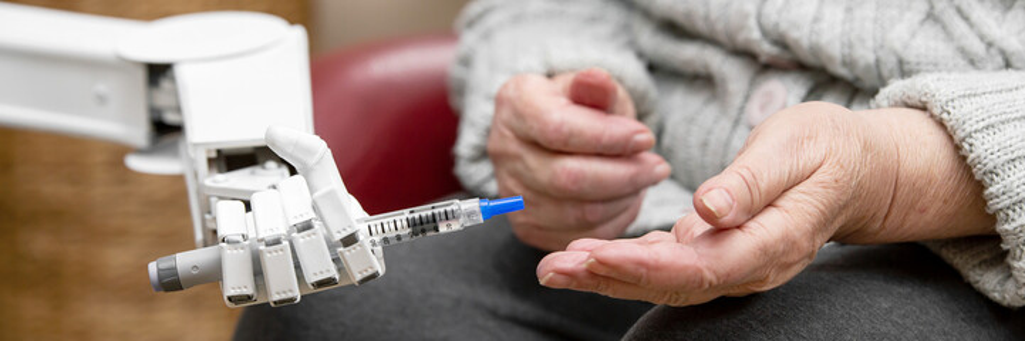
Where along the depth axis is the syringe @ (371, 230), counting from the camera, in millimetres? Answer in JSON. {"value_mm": 462}
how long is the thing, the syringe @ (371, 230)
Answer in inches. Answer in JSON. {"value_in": 6.1}
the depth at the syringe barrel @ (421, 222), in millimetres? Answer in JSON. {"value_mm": 482}
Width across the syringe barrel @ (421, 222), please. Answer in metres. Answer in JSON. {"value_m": 0.012}
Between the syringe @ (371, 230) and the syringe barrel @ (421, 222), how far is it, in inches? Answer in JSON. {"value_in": 1.1}
